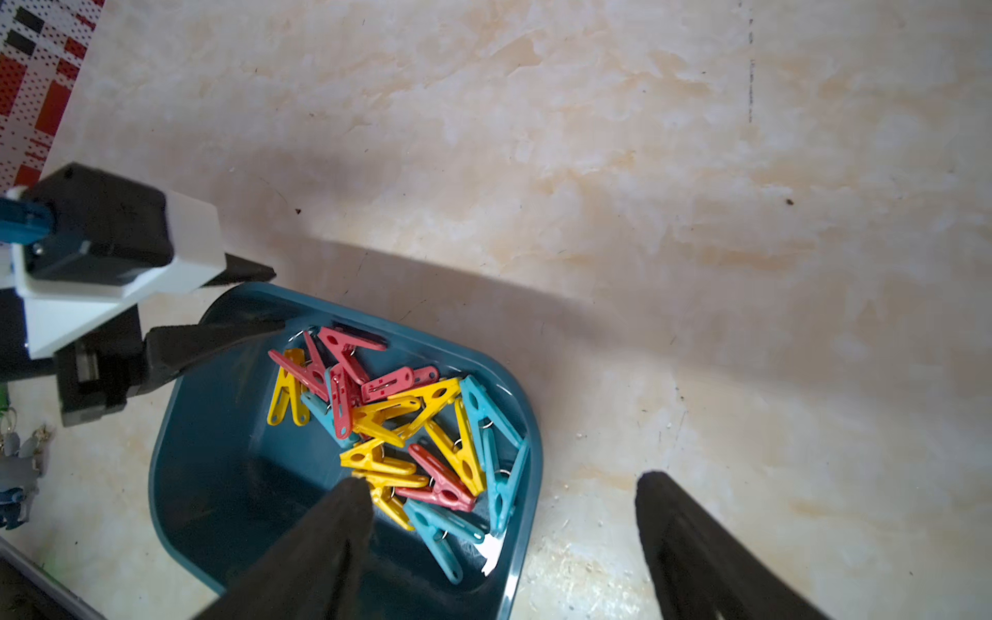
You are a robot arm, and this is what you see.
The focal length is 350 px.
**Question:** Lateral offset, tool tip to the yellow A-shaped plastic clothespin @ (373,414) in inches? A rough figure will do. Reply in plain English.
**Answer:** Something like 4 in left.

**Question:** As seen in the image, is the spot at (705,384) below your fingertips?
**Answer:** No.

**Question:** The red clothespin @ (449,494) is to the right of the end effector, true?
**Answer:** No.

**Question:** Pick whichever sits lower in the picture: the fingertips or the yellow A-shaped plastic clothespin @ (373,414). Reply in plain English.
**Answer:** The fingertips are lower in the picture.

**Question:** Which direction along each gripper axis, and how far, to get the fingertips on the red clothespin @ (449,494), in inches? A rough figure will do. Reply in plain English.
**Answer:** It's 1 in left, 5 in down and 4 in forward in the gripper's frame.

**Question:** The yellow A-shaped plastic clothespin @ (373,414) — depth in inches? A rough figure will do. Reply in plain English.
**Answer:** Depth: 10 in.

